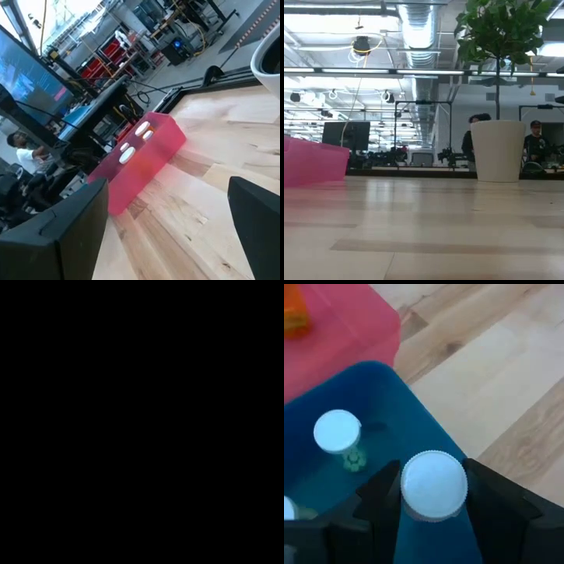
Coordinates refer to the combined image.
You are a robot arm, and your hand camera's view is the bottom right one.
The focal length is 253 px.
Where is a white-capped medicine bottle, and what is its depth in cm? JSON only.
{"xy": [434, 484], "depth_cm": 9.1}
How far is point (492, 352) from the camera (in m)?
0.252
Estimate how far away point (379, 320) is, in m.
0.214
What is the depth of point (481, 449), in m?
0.213
